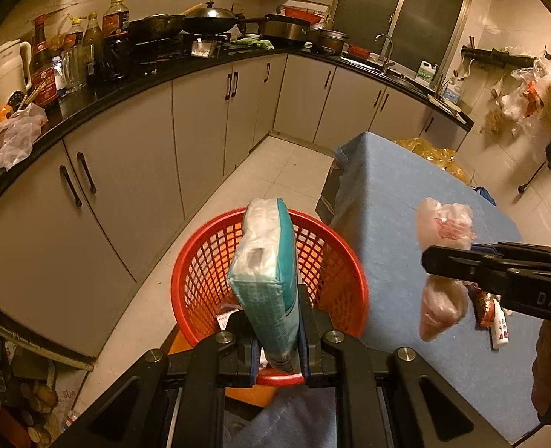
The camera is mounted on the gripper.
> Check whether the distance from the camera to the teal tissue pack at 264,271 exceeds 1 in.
yes
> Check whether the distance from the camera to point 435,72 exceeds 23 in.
yes
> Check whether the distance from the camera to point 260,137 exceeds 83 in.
no
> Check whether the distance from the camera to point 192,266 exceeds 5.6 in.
yes
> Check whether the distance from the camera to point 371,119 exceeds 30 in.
yes
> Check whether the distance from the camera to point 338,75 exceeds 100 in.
no
